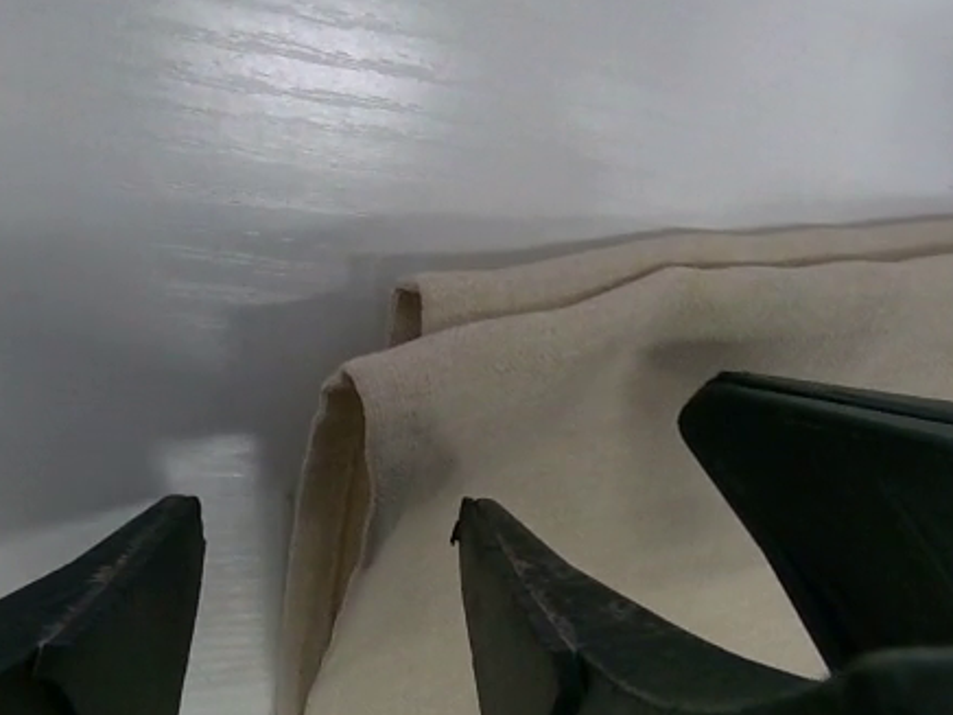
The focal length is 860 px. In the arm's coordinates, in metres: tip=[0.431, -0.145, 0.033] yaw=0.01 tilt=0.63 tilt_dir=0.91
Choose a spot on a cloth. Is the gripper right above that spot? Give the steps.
Cloth: pixel (534, 385)
Where the gripper would land: (295, 473)
Error right in the image ≈ 0.050 m
Error up in the image ≈ 0.011 m
Image right, in the arm's axes = (cos(yaw), sin(yaw)) = (cos(0.01), sin(0.01)) = (1.000, 0.010)
Image up, in the arm's axes = (-sin(yaw), cos(yaw)) = (-0.010, 1.000)
Move = error right * image right + error up * image up = 0.050 * (1.000, 0.010) + 0.011 * (-0.010, 1.000) = (0.050, 0.011) m
Goal = tip + move = (0.431, -0.145) + (0.050, 0.011) = (0.481, -0.134) m
Distance to move = sqrt(0.050^2 + 0.011^2) = 0.051 m
Lined up (within 0.02 m)? 0.051 >= 0.02, so no
